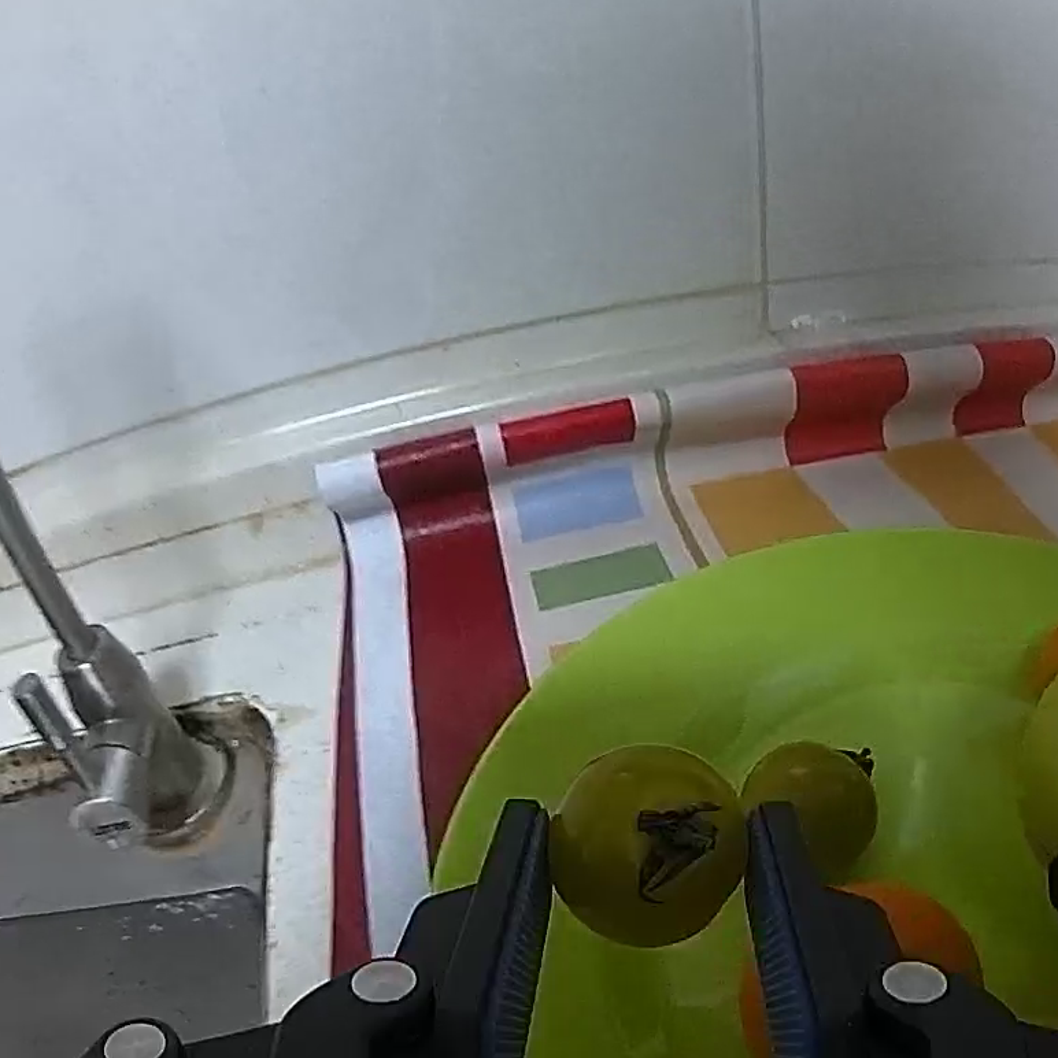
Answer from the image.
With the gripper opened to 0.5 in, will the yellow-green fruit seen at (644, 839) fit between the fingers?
No.
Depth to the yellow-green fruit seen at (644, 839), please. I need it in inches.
~4.3 in.
